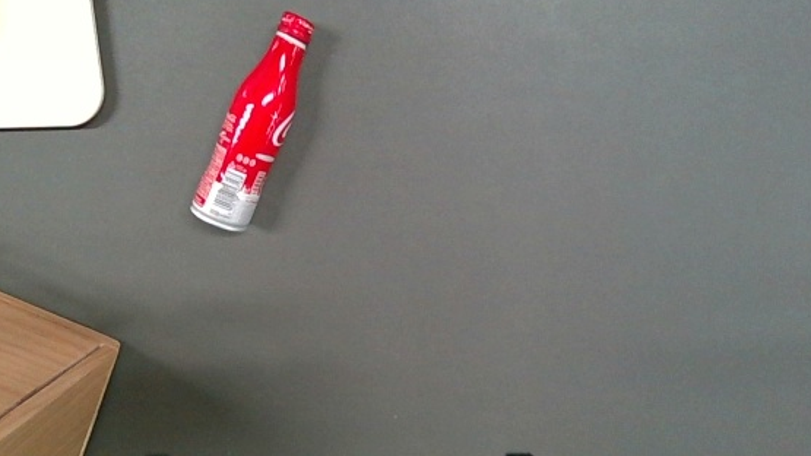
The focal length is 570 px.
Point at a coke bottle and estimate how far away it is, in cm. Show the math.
Pixel: (262, 110)
Endpoints: (215, 223), (301, 17)
Apparent size = √((301 − 215)² + (223 − 17)²) = 223 px
Actual size ≈ 18.5 cm
Distance = focal length × actual size / apparent size = 570 × 18.5 / 223 = 47.3 cm
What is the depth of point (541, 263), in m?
0.536
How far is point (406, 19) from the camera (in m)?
0.488
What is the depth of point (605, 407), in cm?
57.0
